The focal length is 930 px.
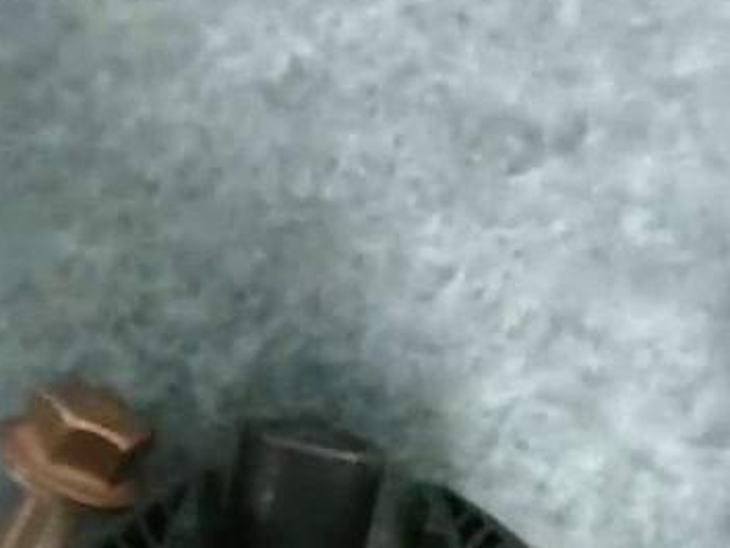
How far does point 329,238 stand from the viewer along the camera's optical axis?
11.9 centimetres

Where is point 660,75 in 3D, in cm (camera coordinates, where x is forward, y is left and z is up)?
(12.0, -3.6, 2.4)

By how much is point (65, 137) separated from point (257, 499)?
2.12 inches

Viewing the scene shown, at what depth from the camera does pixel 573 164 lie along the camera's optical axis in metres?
0.120

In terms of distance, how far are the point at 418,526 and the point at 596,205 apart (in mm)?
46

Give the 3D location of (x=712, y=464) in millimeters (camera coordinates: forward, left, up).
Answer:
(118, -43, -24)

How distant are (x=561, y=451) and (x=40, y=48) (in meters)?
0.085

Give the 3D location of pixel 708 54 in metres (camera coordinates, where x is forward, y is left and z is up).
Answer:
(0.120, -0.042, 0.027)

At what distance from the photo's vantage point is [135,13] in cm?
12.1

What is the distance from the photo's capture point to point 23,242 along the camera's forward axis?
0.120 meters

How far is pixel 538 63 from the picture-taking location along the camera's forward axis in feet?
0.394

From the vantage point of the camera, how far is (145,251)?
0.393 feet

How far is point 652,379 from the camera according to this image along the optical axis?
11.8 cm

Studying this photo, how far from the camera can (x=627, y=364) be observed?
0.118 meters

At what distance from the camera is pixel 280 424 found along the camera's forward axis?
10.9 cm

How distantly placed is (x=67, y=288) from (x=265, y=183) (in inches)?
1.16

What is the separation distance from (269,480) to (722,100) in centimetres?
7.2

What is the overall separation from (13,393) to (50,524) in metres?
0.018
